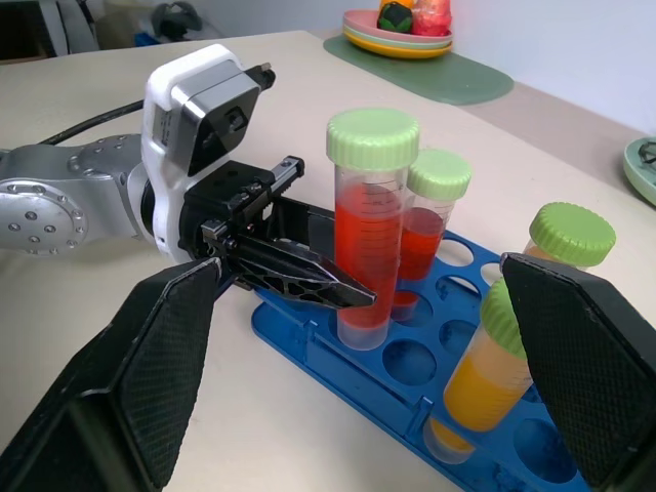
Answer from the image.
Looking at this photo, what's the depth of the red tube near (367, 232)? In meters, please. A rough figure will do.
around 0.16 metres
The red tube near (367, 232) is how far from the surface at (340, 445)? In meters, please. A rough figure will do.
around 0.13 metres
Say the depth of the surface at (340, 445). In meters, please. A rough figure will do.
around 0.22 metres
